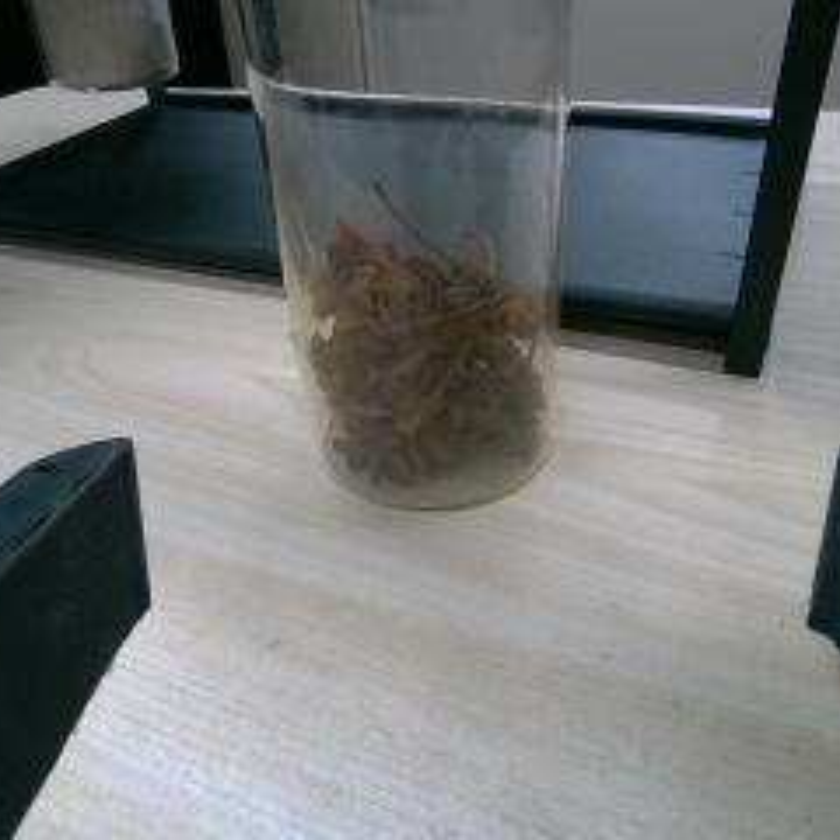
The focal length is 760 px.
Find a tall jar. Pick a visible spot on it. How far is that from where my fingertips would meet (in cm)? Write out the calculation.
Where the fingertips would meet: pixel (465, 464), depth ≈ 11.2 cm
Tall jar: pixel (407, 92), depth ≈ 13.6 cm
Ahead = object depth - fingertip depth = 13.6 - 11.2 = 2.4 cm
Right of the fingertips ≈ -0.8 cm
Down from the fingertips ≈ -6.5 cm
Total distance = √(ahead² + right² + down²) = √(2.4² + (-0.8)² + (-6.5)²) = 7.0 cm
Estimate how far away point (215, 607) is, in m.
0.17
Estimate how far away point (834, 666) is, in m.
0.14
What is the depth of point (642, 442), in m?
0.20
